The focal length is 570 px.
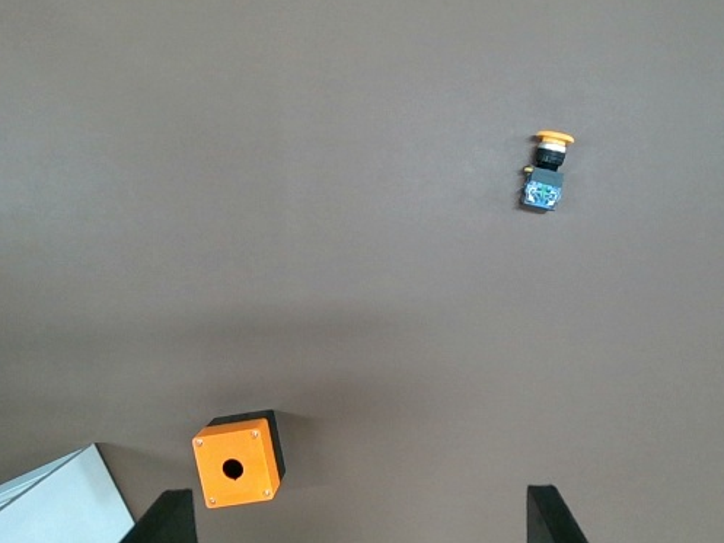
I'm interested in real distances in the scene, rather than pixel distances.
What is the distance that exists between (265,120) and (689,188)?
17.93 inches

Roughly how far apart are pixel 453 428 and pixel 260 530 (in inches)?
10.12

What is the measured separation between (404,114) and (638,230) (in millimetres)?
279

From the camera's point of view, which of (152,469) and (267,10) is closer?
(267,10)

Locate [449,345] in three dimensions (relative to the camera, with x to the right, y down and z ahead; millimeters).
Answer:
(96, 82, 614)

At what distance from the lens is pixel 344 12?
1.950 feet

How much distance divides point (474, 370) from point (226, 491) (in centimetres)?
29.1

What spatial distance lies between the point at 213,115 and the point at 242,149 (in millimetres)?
47

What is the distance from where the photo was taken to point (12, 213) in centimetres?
64.6

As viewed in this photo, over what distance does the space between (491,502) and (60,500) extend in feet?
1.487

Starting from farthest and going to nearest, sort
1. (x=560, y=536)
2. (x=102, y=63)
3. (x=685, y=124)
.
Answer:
(x=102, y=63), (x=685, y=124), (x=560, y=536)

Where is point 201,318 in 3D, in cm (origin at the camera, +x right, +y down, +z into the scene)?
(-17.7, 5.2, 63.7)

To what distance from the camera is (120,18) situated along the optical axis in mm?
616

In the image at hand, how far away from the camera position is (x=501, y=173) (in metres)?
0.593

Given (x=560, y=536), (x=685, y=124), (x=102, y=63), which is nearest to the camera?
(x=560, y=536)

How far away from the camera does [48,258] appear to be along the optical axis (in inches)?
25.46

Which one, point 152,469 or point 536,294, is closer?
point 536,294

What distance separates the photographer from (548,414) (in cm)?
61.0

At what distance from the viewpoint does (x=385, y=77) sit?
1.956 ft

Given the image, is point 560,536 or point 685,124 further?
point 685,124

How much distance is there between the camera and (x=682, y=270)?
0.583 m

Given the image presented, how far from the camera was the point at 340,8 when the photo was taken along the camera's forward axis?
594mm

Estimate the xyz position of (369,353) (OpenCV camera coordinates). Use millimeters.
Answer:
(9, 90, 623)
